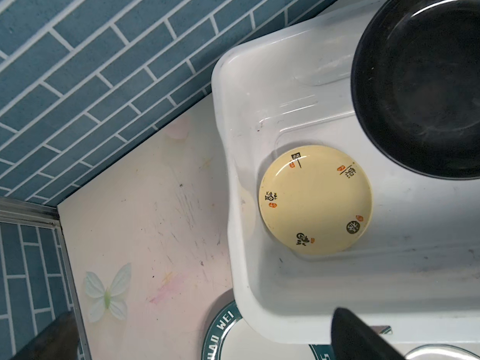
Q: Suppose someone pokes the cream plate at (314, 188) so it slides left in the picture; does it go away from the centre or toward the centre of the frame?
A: toward the centre
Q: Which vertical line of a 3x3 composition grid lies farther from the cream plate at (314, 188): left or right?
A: left
